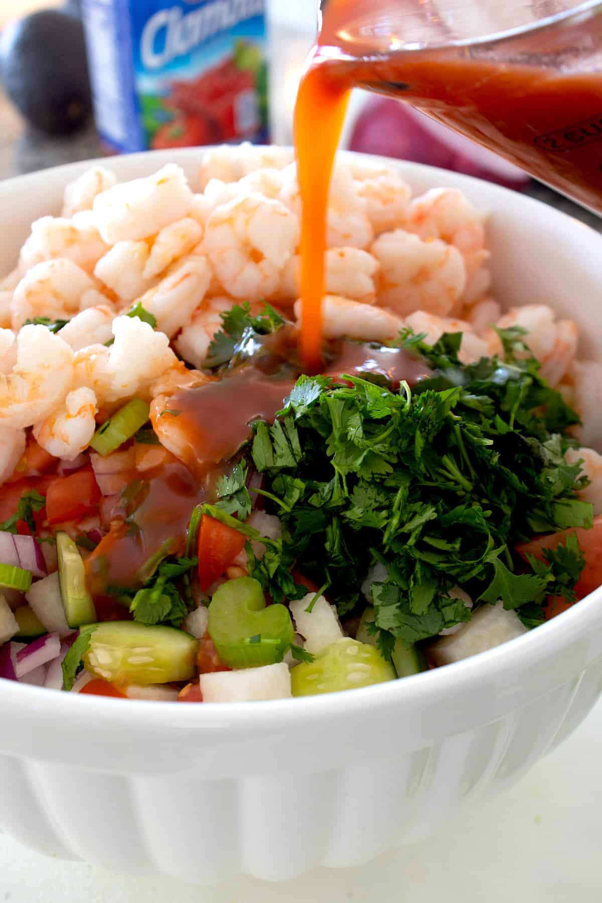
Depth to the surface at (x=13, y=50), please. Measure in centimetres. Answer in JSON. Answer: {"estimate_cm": 65.0}
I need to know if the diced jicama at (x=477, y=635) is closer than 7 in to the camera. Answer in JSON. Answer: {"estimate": false}
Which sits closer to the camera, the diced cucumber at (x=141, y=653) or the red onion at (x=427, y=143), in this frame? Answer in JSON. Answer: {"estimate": "diced cucumber"}
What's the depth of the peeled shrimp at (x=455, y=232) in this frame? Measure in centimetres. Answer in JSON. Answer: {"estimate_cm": 44.3}
